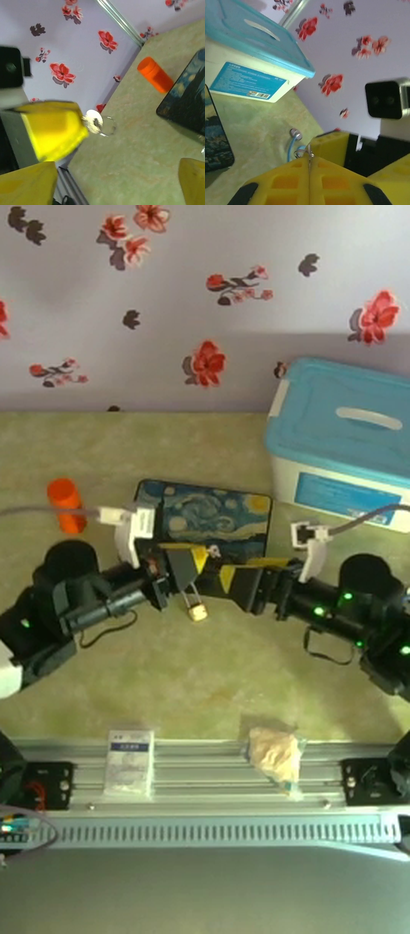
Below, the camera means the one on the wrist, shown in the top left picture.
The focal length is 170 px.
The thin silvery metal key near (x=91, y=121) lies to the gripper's left.
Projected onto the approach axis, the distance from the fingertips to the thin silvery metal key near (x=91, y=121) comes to 0.033 meters.
